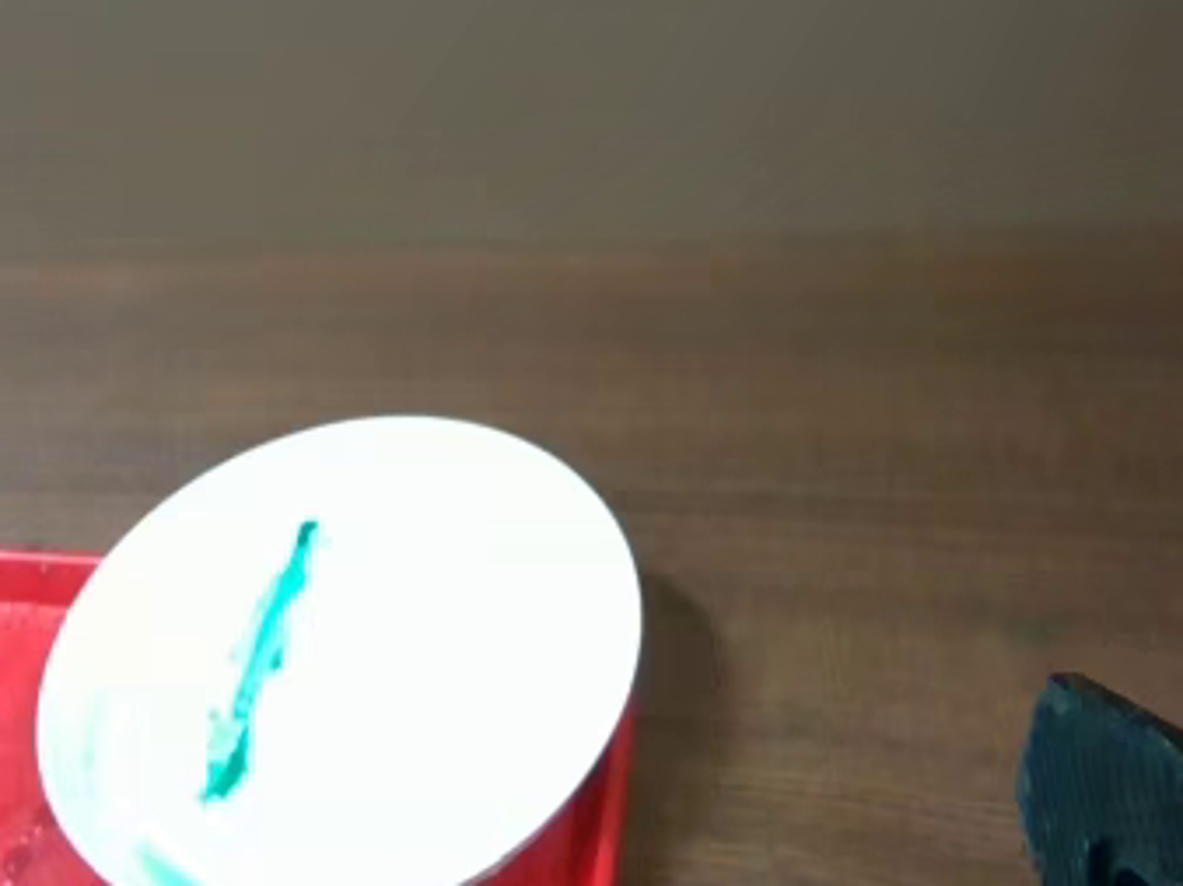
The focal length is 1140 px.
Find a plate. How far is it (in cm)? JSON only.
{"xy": [351, 646], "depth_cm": 36.1}
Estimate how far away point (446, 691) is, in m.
0.342
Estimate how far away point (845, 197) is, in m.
0.599
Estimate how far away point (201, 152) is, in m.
0.657
